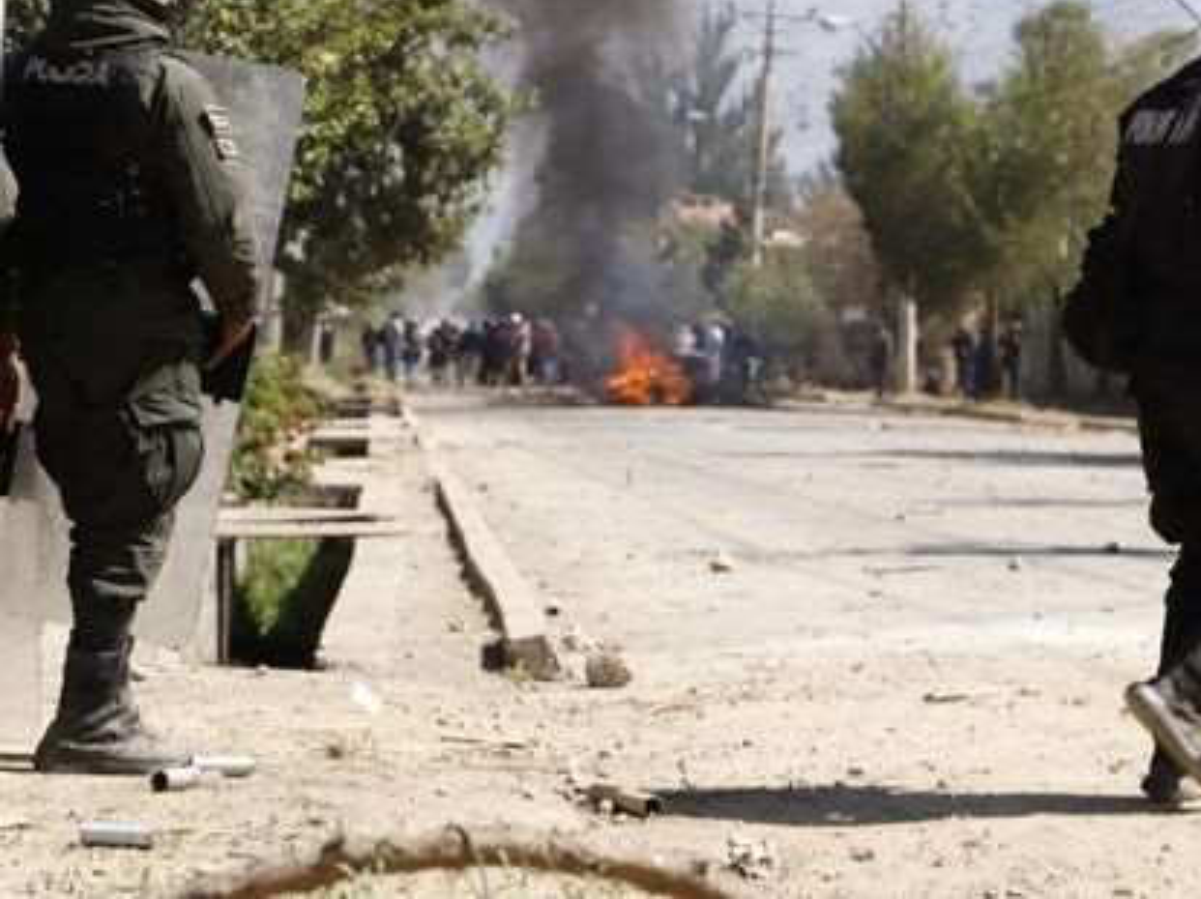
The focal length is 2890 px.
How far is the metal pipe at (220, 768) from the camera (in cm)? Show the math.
Endpoints: (192, 766), (256, 768)
Physical size ≈ 13.3 cm
Size in pixels = √((256 - 192)² + (768 - 766)²) = 64 px
Distance = focal length × physical size / size in pixels = 2890 × 13.3 / 64 = 600.6 cm
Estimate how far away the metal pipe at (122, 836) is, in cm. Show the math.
Endpoints: (77, 834), (156, 836)
Physical size ≈ 13.8 cm
Size in pixels = √((156 - 77)² + (836 - 834)²) = 79 px
Distance = focal length × physical size / size in pixels = 2890 × 13.8 / 79 = 504.8 cm
